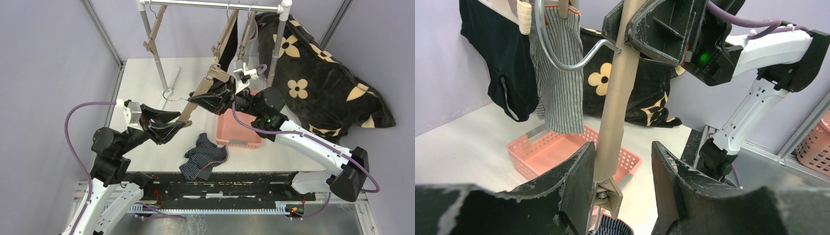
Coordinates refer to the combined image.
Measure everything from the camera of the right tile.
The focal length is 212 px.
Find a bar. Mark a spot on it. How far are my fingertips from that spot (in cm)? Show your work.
Where the fingertips would meet: at (623, 144), depth: about 14.9 cm
Bar: at (615, 98), depth: about 14.7 cm
Forward = object depth - fingertip depth = 14.7 - 14.9 = -0.2 cm
Right of the fingertips: about -0.5 cm
Down from the fingertips: about -3.2 cm
Straight-line distance = sqrt(forward^2 + right^2 + down^2) = sqrt((-0.2)^2 + (-0.5)^2 + (-3.2)^2) = 3.2 cm
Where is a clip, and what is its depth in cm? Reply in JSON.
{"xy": [609, 196], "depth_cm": 16.8}
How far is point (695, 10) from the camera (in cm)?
18.7
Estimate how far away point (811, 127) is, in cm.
71.6
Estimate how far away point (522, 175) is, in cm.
55.4
